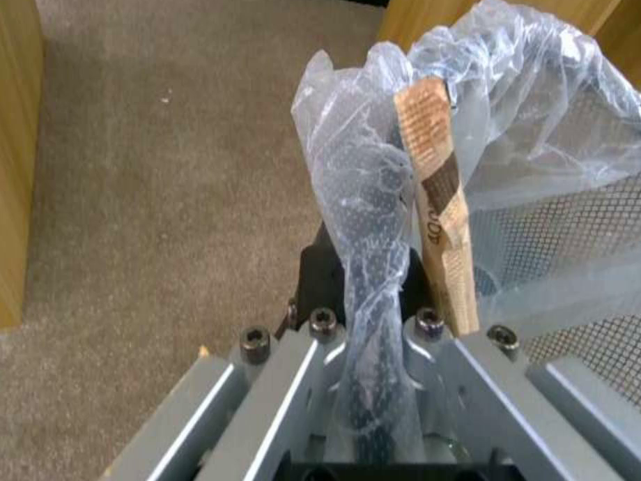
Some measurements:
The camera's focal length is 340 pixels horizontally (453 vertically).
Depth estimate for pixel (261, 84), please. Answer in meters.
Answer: 0.688 meters from the camera.
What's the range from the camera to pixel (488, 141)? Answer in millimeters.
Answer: It's 141 millimeters away.
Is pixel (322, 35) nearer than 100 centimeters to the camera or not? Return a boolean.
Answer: True
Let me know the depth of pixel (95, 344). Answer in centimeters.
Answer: 37.3 centimeters or so.
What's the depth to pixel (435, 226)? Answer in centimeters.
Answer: Pixel (435, 226) sits about 9.6 centimeters away.
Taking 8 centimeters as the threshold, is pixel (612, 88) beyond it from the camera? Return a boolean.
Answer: True
